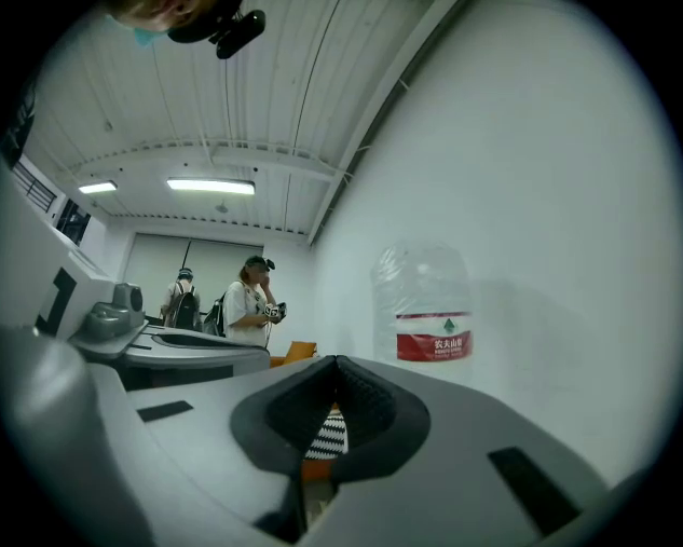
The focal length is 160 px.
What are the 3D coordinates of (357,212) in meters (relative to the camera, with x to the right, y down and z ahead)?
(0.149, -0.567, 1.445)

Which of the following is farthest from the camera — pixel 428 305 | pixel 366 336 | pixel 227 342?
pixel 366 336

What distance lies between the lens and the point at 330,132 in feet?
4.37

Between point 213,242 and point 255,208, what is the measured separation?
1.31 metres

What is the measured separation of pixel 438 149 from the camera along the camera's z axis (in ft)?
1.93

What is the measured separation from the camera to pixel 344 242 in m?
1.66

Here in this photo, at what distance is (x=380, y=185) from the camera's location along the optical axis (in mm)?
1101

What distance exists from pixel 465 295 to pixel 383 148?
1.30m

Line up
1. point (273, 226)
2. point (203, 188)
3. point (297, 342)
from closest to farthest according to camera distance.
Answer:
point (203, 188) → point (297, 342) → point (273, 226)

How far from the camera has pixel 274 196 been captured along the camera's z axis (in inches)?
88.32

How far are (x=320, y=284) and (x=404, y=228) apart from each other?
174.1 centimetres

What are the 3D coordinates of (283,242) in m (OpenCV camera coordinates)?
(-1.182, -0.638, 3.171)

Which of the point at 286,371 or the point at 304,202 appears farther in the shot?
the point at 304,202

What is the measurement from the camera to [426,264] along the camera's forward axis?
0.34 m

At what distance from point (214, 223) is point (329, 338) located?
10.553 feet

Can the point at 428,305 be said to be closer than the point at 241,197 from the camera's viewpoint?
Yes

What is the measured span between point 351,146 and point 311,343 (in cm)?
242.7

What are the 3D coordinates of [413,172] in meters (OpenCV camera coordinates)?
(0.390, -0.548, 0.759)

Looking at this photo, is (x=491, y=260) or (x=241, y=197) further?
(x=241, y=197)

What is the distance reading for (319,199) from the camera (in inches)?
91.58

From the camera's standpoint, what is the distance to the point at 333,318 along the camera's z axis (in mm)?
1661

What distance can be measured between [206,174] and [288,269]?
2040 mm

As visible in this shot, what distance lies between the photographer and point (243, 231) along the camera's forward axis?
9.734 ft
